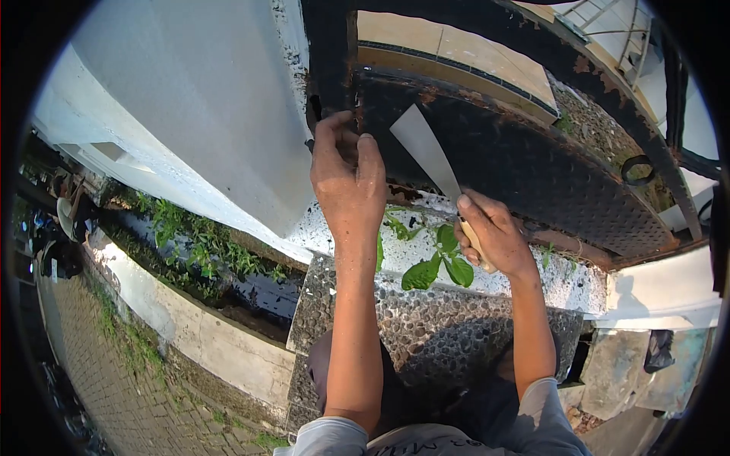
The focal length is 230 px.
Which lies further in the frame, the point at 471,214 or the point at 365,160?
the point at 471,214

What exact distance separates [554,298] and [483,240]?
47.3 centimetres

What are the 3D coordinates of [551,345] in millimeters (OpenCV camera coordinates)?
(259, 155, 235)

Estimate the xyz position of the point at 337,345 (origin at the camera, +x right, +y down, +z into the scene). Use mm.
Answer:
(-37, 118, 236)

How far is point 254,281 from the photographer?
1616 millimetres

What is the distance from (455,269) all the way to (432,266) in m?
0.038

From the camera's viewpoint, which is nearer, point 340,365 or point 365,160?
point 365,160

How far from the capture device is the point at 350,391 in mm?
230

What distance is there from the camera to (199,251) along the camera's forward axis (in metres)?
1.288

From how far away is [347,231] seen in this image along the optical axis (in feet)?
0.653

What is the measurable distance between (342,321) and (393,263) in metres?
0.256

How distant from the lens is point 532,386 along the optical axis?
231 millimetres

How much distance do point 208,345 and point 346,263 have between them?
141.9 centimetres

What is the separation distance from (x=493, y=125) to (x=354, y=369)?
303mm

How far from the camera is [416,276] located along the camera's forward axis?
1.210ft

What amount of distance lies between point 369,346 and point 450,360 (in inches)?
15.89

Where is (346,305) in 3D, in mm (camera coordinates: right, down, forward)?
(-24, 65, 217)

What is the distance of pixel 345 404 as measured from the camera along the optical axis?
8.99 inches

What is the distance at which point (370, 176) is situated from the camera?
0.188 m

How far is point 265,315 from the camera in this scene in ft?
5.005
